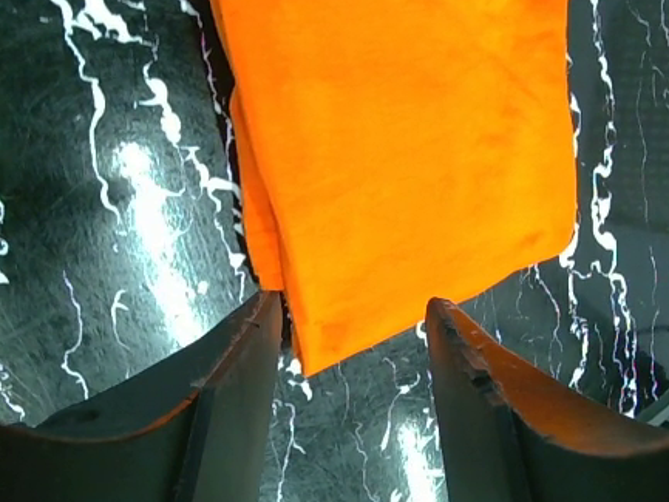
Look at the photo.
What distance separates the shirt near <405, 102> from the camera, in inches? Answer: About 11.5 in.
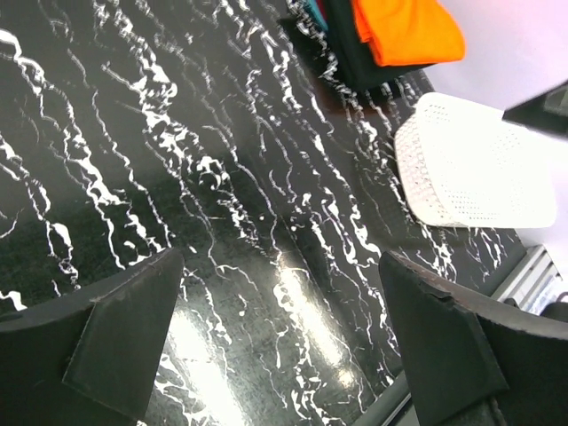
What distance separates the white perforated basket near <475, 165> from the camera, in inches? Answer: About 28.6 in.
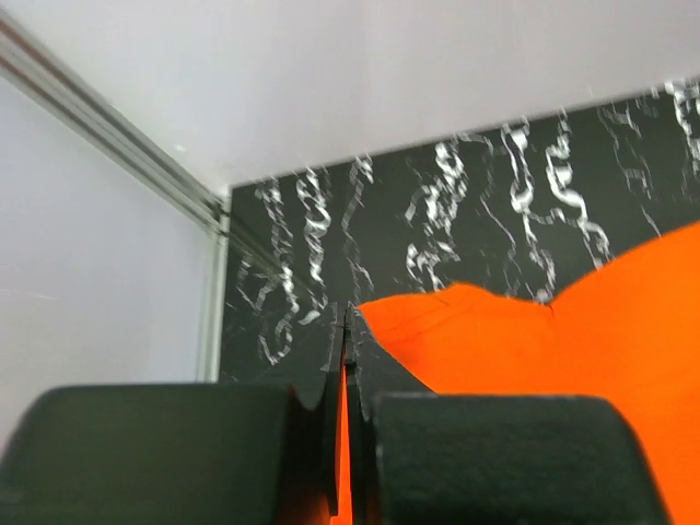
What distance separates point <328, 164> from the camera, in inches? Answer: About 20.2 in.
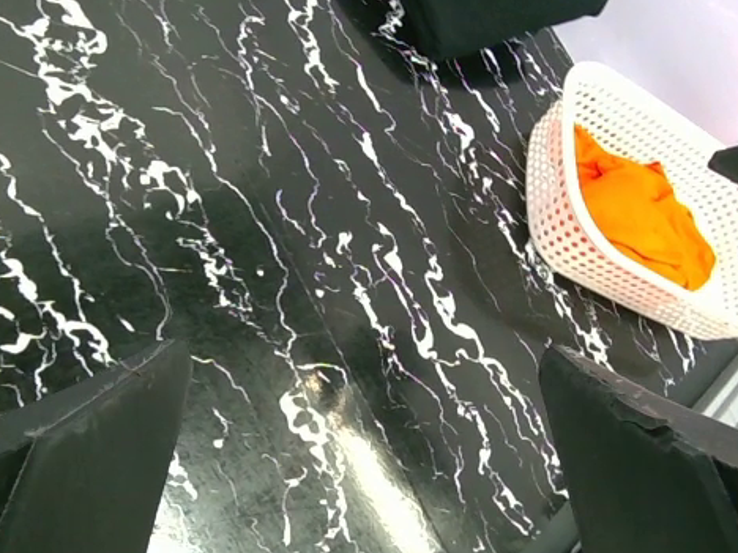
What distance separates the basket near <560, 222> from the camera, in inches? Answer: About 22.1 in.
